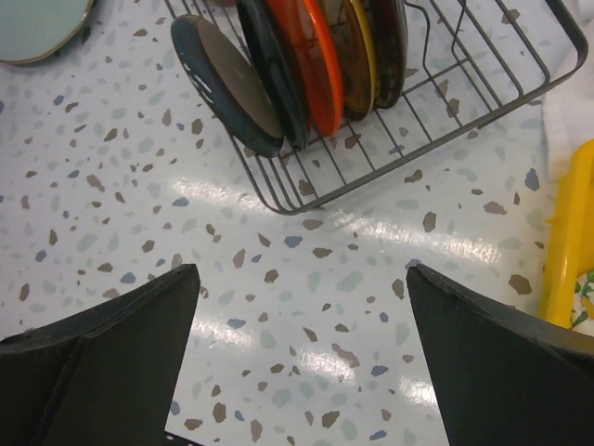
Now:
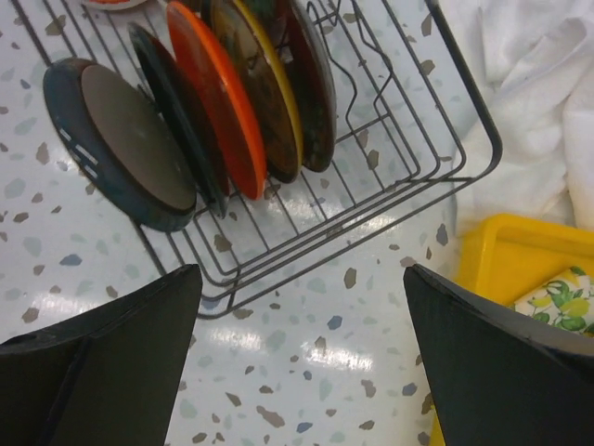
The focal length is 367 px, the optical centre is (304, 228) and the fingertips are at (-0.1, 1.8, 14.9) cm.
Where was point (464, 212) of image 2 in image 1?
[557, 152]
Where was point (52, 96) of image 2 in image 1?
[177, 37]
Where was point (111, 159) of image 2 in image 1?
[221, 87]
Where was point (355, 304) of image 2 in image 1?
[434, 248]
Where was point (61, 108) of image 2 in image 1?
[184, 46]
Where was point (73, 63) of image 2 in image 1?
[192, 17]
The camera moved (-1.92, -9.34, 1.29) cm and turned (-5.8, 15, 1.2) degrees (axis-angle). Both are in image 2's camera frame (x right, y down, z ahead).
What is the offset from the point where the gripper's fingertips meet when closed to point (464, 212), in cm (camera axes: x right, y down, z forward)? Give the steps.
In image 1: (557, 152)
Lens distortion: small
Corrected for the turn = (557, 152) rotated by (5.8, -15, -1.2) degrees = (437, 121)
Shift in y = 121 − 212 = -91 px
Pixels from centre = 121 − 228 = -107 px
Depth = (focal length × move down − pixels from centre × move ahead) / shift = (367 × (-9.34) − (-107) × 1.29) / (-91) = (-3427.78 − (-138.03)) / (-91) = -3289.75 / (-91) = 36.2 cm
Right of the camera = (x − centre x) × depth / focal length = (464 − 304) × 36.2 / 367 = 15.8 cm
Down from the camera = (y − centre y) × depth / focal length = (212 − 228) × 36.2 / 367 = -1.6 cm
Offset = (right, down, depth) − fingertips = (15.8, -1.6, 36.2) − (-0.1, 1.8, 14.9) = (15.9, -3.4, 21.3) cm
Between the fingers? no
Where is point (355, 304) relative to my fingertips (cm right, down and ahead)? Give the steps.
In image 1: (434, 248)
Lens distortion: small
Corrected for the turn = (434, 248) rotated by (5.8, -15, -1.2) degrees = (333, 209)
Shift in y = 209 − 304 = -95 px
Pixels from centre = 209 − 228 = -19 px
Depth = (focal length × move down − pixels from centre × move ahead) / shift = (367 × (-9.34) − (-19) × 1.29) / (-95) = (-3427.78 − (-24.51)) / (-95) = -3403.27 / (-95) = 35.8 cm
Right of the camera = (x − centre x) × depth / focal length = (355 − 304) × 35.8 / 367 = 5.0 cm
Down from the camera = (y − centre y) × depth / focal length = (304 − 228) × 35.8 / 367 = 7.4 cm
Offset = (right, down, depth) − fingertips = (5.0, 7.4, 35.8) − (-0.1, 1.8, 14.9) = (5.1, 5.6, 20.9) cm
Between the fingers? no
